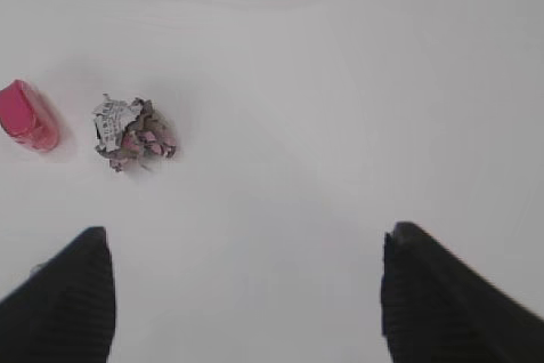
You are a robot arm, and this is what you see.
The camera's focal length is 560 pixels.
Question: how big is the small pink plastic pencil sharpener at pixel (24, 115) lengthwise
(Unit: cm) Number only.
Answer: 4.0

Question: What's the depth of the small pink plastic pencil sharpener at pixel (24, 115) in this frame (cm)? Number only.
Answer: 29.6

